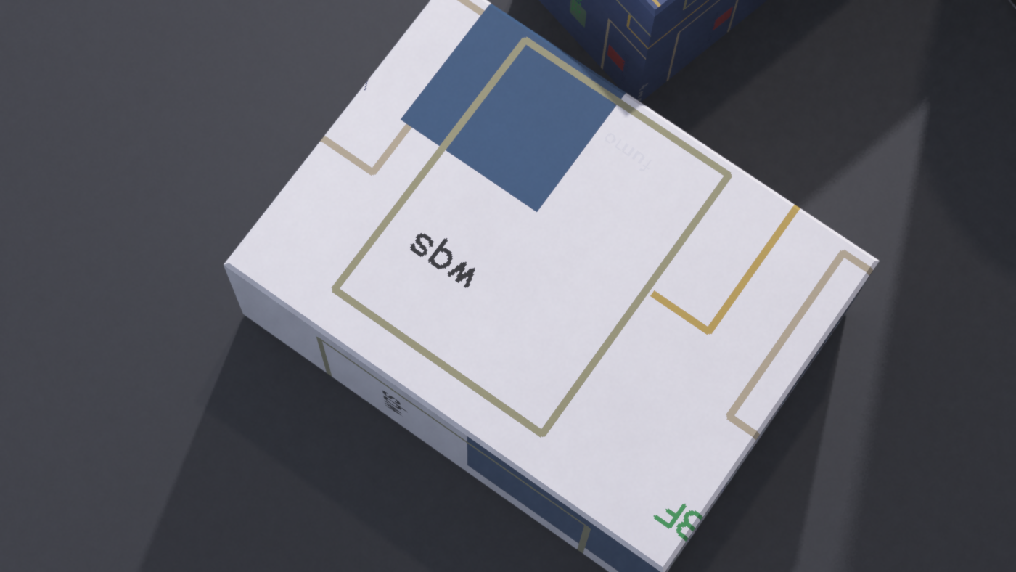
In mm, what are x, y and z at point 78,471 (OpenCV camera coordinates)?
(-87, 38, 428)

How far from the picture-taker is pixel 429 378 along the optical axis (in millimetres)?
396

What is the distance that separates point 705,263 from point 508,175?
0.042 metres

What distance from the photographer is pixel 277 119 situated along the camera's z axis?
449 millimetres

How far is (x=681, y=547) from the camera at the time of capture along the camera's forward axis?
0.389 m

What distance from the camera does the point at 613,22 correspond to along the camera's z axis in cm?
42.6

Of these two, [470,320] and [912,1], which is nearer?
[470,320]

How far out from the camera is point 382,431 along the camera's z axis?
43.1cm

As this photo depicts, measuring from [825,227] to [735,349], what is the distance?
0.099ft

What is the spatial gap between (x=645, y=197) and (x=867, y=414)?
70 millimetres

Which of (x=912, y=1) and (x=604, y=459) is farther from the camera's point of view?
(x=912, y=1)

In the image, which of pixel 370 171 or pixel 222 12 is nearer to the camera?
pixel 370 171

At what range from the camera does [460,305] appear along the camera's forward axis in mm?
400

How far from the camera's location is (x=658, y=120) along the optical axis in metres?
0.411

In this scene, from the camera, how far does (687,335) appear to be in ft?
1.309

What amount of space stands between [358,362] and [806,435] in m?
0.096

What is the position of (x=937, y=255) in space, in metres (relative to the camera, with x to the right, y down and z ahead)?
(0.090, -0.006, 0.443)

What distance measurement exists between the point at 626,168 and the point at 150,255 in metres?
0.104

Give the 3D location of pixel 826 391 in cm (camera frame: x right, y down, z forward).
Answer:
(6.6, 2.2, 43.5)

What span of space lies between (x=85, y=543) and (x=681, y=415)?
0.124 metres

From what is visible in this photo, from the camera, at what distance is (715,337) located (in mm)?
399
